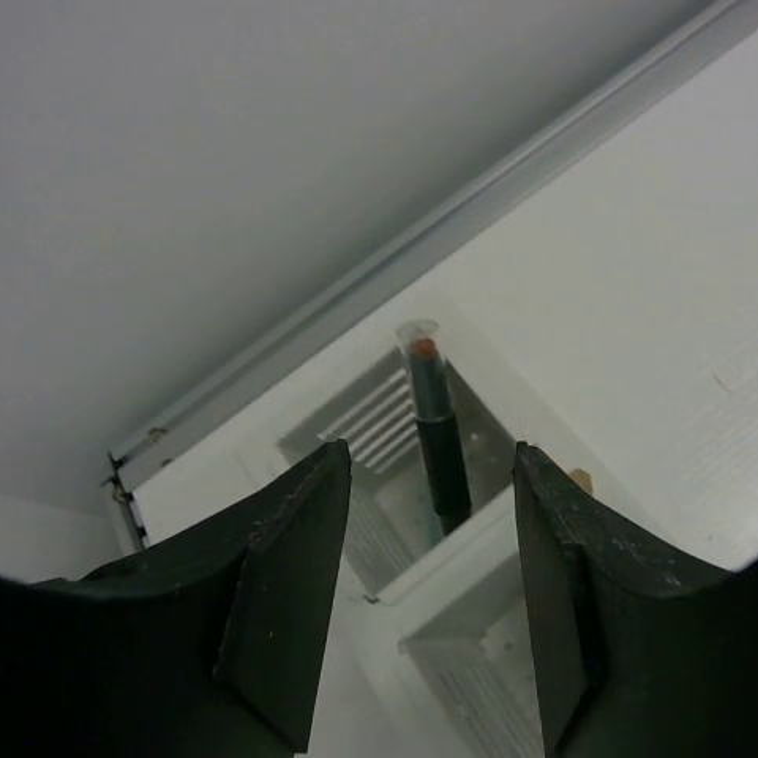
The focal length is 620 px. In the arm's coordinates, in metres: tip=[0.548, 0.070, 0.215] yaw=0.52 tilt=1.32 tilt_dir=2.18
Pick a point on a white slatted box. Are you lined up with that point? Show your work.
White slatted box: at (362, 414)
Spot straight below the gripper: (507, 516)
Offset right in the image ≈ -0.066 m
Offset up in the image ≈ 0.053 m
Image right, in the arm's axes = (cos(yaw), sin(yaw)) = (cos(0.52), sin(0.52)) = (0.868, 0.497)
Image up, in the arm's axes = (-sin(yaw), cos(yaw)) = (-0.497, 0.868)
Move = offset right · image right + offset up · image up = -0.066 · (0.868, 0.497) + 0.053 · (-0.497, 0.868) = (-0.084, 0.013) m
Target = tip + move = (0.548, 0.070) + (-0.084, 0.013) = (0.464, 0.083) m
Distance to move = √((-0.084)² + 0.013²) = 0.085 m
Lined up (within 0.02 m)? 0.085 ≥ 0.02, so no
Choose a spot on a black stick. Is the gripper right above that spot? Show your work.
Black stick: at (441, 450)
Spot straight below the gripper: (507, 516)
Offset right in the image ≈ -0.032 m
Offset up in the image ≈ 0.033 m
Image right, in the arm's axes = (cos(yaw), sin(yaw)) = (cos(0.52), sin(0.52)) = (0.868, 0.497)
Image up, in the arm's axes = (-sin(yaw), cos(yaw)) = (-0.497, 0.868)
Move = offset right · image right + offset up · image up = -0.032 · (0.868, 0.497) + 0.033 · (-0.497, 0.868) = (-0.044, 0.013) m
Target = tip + move = (0.548, 0.070) + (-0.044, 0.013) = (0.504, 0.083) m
Distance to move = √((-0.044)² + 0.013²) = 0.046 m
Lined up (within 0.02 m)? 0.046 ≥ 0.02, so no
